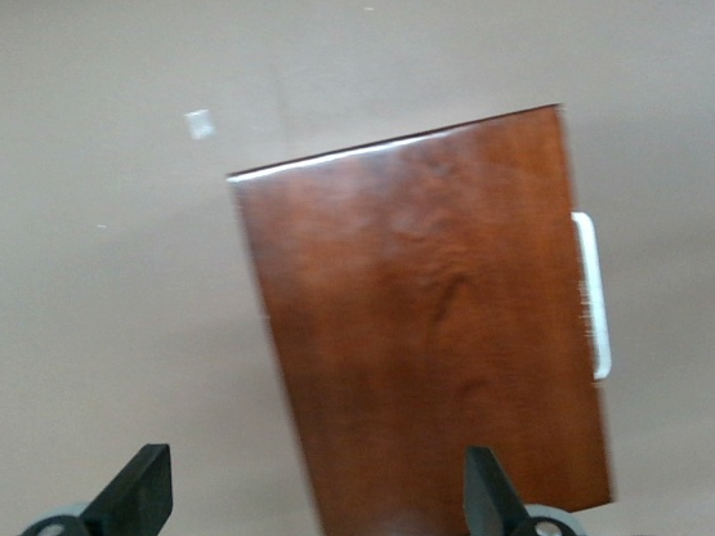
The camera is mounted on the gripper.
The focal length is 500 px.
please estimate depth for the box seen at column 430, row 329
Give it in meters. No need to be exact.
Approximately 0.40 meters.
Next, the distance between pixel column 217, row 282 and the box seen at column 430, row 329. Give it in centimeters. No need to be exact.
It comes to 30 centimeters.
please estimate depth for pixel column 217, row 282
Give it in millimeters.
Depth: 596 millimeters.
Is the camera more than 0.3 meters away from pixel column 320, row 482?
yes
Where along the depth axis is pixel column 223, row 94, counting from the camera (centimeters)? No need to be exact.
It's roughly 56 centimeters from the lens.
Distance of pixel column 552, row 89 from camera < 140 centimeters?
yes
